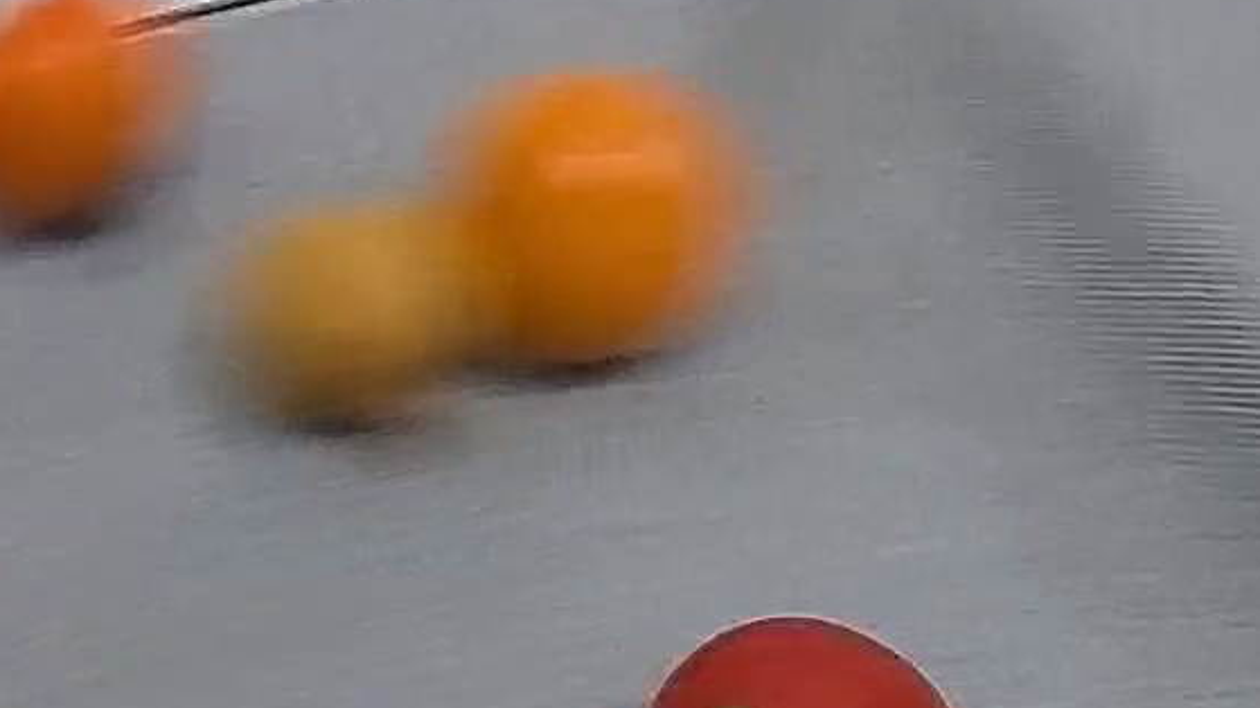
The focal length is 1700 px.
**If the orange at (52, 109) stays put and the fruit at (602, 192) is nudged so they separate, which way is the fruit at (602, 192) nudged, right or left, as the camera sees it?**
right

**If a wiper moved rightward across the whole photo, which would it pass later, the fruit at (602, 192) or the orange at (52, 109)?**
the fruit

